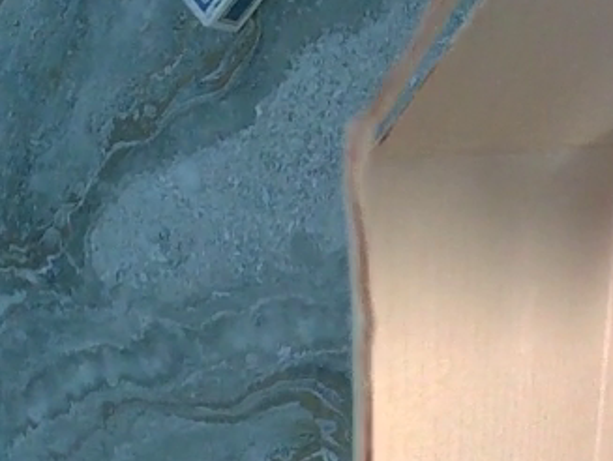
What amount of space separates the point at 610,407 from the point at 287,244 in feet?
0.409

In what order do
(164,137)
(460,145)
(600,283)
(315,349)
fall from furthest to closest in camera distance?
1. (164,137)
2. (315,349)
3. (600,283)
4. (460,145)

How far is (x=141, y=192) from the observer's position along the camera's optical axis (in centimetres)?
29.4

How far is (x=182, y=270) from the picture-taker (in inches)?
11.39

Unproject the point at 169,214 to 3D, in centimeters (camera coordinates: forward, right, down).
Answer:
(28.9, -5.2, -0.5)

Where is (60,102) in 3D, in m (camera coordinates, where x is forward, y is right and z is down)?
(0.309, -0.099, -0.051)

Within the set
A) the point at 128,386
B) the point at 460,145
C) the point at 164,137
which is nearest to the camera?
the point at 460,145

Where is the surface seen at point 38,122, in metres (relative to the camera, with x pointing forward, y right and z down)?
(0.316, -0.110, -0.044)

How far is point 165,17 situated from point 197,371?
5.27 inches

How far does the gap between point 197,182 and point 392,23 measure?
0.307ft

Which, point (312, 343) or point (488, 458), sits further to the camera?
point (312, 343)

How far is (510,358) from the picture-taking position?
0.134 meters

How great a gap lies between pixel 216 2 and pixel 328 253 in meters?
0.089

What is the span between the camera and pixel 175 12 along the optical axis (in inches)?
10.88

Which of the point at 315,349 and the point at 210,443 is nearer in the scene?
the point at 315,349

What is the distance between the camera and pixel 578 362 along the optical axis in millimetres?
164

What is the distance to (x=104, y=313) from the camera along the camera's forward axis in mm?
312

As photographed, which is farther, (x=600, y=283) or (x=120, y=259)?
(x=120, y=259)

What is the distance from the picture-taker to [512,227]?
0.424ft

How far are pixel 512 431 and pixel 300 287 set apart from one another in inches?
5.29

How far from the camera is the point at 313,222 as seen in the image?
25.8 cm

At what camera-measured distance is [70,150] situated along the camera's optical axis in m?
0.310
